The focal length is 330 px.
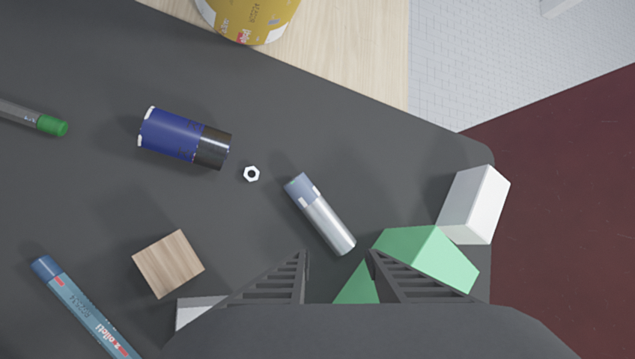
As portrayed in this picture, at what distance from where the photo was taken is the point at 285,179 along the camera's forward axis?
0.802 feet

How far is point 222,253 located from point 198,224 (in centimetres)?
2.5

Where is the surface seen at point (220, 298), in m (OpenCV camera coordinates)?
(-0.060, 0.074, 0.204)

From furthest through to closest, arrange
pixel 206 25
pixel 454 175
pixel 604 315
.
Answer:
pixel 604 315
pixel 454 175
pixel 206 25

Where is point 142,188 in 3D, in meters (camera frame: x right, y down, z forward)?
(-0.110, 0.006, 0.206)

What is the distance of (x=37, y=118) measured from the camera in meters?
0.184

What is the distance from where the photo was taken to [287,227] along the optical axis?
23.8 cm

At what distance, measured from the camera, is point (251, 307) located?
6.8cm

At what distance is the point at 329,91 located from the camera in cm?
27.3

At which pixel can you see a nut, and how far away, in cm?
(254,170), 23.2 cm

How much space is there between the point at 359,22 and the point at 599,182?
1.376 feet

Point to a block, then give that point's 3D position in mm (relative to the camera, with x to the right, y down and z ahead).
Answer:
[168,263], at (-82, 46, 180)

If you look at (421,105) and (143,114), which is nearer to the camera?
(143,114)

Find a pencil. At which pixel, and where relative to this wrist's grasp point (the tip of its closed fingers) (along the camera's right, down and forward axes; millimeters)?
(82,308), offset (-135, 33, 18)

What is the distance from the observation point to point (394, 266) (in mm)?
131

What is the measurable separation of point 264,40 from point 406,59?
145 millimetres

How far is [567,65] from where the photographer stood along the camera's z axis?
1693mm

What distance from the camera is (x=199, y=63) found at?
23.5 cm

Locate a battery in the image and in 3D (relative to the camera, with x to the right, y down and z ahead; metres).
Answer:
(320, 214), at (0.002, 0.024, 0.231)

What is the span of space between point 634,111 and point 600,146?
0.188ft

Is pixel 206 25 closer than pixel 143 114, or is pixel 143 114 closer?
pixel 143 114
